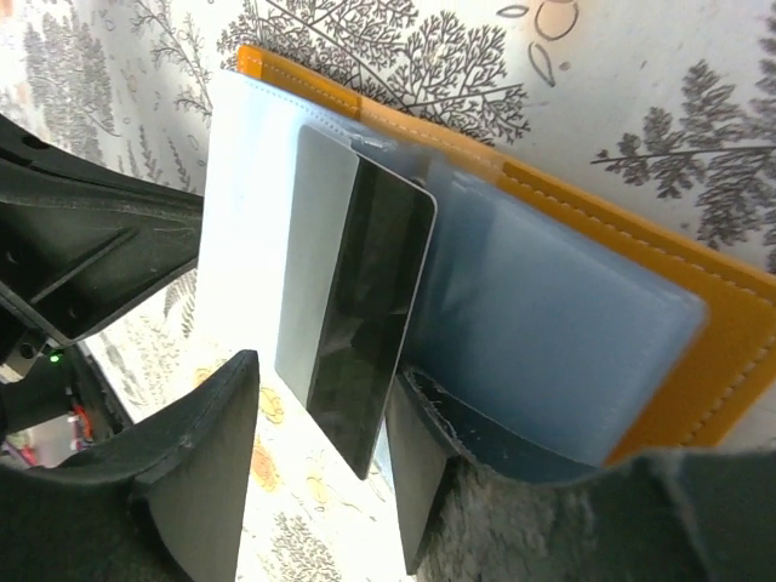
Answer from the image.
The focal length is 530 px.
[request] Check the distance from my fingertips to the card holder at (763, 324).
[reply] roughly 9.8 cm
